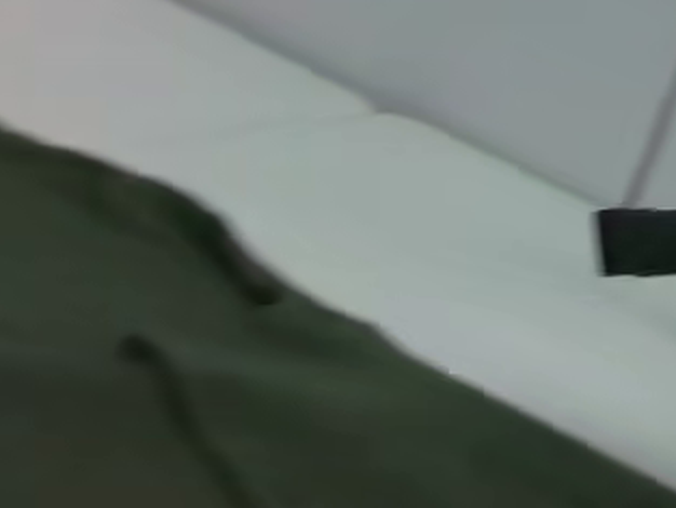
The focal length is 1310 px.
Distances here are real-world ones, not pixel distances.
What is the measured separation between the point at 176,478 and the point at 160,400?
1.64 inches

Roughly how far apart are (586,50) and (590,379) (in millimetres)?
318

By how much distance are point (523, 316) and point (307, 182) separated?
0.150 m

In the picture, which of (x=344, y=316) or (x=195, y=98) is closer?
(x=344, y=316)

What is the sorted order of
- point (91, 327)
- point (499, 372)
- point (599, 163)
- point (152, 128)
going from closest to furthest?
point (91, 327)
point (499, 372)
point (152, 128)
point (599, 163)

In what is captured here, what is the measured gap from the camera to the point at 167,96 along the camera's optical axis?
776 mm

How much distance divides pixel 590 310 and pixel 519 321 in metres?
0.063

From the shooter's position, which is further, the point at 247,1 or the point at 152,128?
the point at 247,1

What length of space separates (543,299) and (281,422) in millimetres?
248

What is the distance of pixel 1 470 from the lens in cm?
39.5

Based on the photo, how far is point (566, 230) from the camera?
796mm

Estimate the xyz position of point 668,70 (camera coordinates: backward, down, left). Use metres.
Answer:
(-0.825, -0.117, -0.211)

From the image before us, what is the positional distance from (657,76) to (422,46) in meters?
0.168

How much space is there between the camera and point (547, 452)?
1.595 feet

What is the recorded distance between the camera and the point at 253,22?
96.8 centimetres

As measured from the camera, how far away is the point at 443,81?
90.4cm

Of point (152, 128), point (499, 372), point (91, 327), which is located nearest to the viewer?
point (91, 327)

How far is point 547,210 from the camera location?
2.691 feet

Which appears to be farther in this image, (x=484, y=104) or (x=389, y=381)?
(x=484, y=104)

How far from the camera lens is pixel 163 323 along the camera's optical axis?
504 mm

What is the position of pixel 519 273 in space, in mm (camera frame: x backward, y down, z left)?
(-699, 11, -97)

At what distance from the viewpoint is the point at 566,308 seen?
674 mm

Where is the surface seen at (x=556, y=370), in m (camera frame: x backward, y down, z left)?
(-0.596, 0.053, -0.099)
